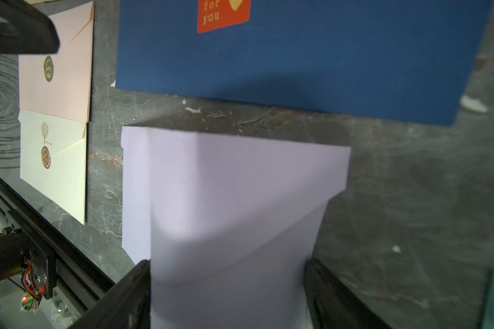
[request] Taking the paper seen at (53, 146) as the reference, is the red square sticker closer or farther from the camera's point of view?
[reply] closer
[request] If the robot picked up the paper seen at (53, 146), which horizontal direction would it need to carry it to reach the red square sticker?
[reply] right
[request] Which direction in the image, down or up, should the red square sticker be moved toward the paper seen at (53, 146)?
[reply] down
